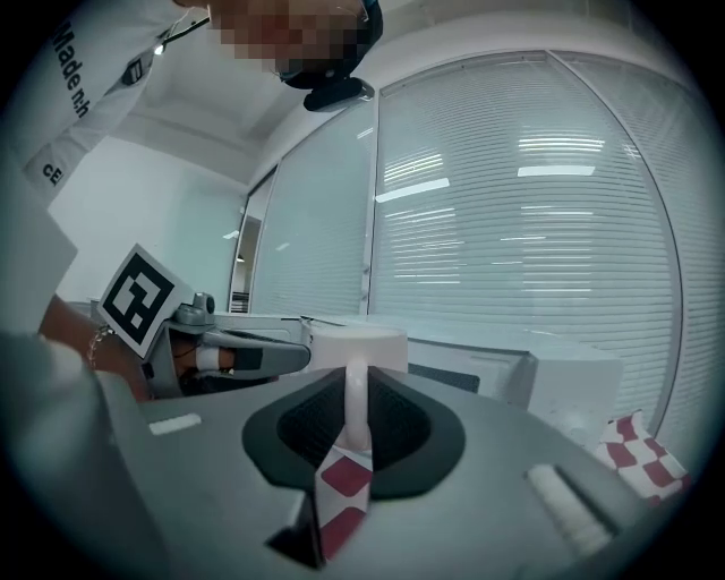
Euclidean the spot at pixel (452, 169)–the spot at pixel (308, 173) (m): 1.08
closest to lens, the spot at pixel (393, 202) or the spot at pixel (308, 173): spot at pixel (393, 202)
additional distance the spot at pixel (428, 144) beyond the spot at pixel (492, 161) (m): 0.16
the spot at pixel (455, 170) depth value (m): 0.55
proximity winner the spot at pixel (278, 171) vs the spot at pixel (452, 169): spot at pixel (452, 169)
